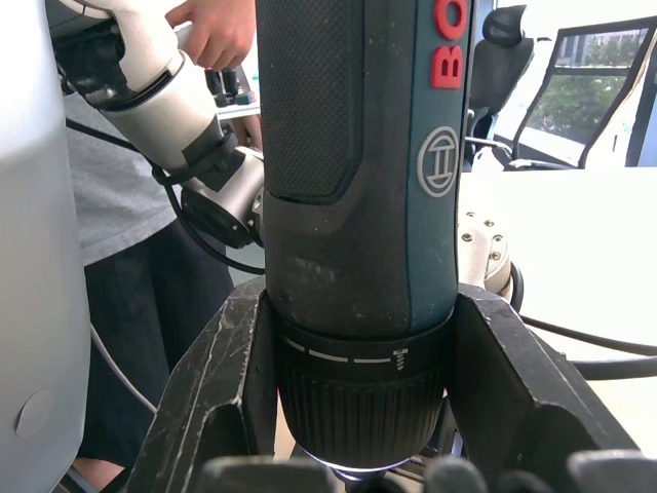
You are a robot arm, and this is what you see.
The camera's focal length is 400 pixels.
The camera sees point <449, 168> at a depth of 7 cm.
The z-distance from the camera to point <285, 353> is 8 cm.
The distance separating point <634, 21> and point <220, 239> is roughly 129 cm.
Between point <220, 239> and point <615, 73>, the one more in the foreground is point <220, 239>.
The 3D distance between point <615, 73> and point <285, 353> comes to 140 cm.
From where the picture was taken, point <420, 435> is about 8 cm away.
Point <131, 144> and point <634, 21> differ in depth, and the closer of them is point <131, 144>.
